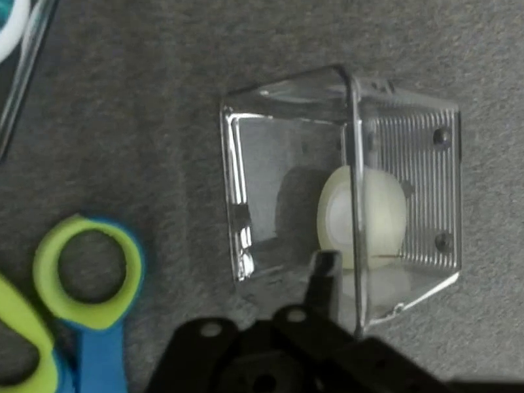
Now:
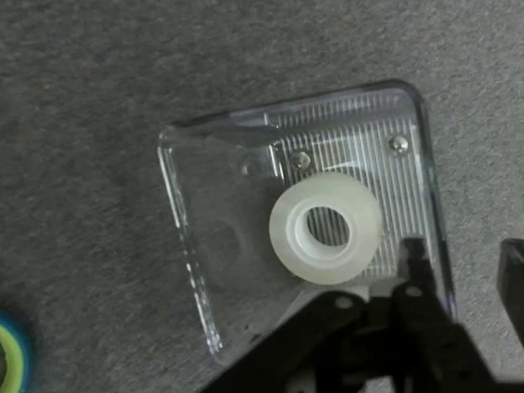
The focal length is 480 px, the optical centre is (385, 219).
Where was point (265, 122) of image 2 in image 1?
[350, 103]
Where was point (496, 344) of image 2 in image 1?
[521, 344]
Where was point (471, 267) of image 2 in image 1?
[507, 266]
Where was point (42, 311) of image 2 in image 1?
[156, 233]
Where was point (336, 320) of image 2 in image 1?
on the gripper
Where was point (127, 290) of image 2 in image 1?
[223, 229]
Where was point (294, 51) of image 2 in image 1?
[382, 46]
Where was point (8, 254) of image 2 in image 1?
[139, 179]
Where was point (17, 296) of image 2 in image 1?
[140, 216]
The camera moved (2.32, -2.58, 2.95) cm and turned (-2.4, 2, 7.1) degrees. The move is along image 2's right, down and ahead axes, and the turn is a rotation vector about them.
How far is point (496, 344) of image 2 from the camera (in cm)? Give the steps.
Same point in image 1: (521, 344)
Lens distortion: small
Without the rotation = (521, 344) rotated by (2.4, -2, -7.1) degrees = (515, 305)
Disparity in y = 305 − 344 = -39 px
Pixels from centre = 305 − 219 = 86 px
Depth = (focal length × move down − pixels from centre × move ahead) ÷ disparity = (480 × (-2.58) − 86 × 2.95) ÷ (-39) = (-1238.4 − 253.7) ÷ (-39) = -1492.1 ÷ (-39) = 38.3 cm
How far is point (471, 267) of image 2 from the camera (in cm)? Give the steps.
Same point in image 1: (507, 266)
Lens distortion: small
Without the rotation = (507, 266) rotated by (2.4, -2, -7.1) degrees = (493, 231)
Disparity in y = 231 − 267 = -36 px
Pixels from centre = 231 − 219 = 12 px
Depth = (focal length × move down − pixels from centre × move ahead) ÷ disparity = (480 × (-2.58) − 12 × 2.95) ÷ (-36) = (-1238.4 − 35.4) ÷ (-36) = -1273.8 ÷ (-36) = 35.4 cm
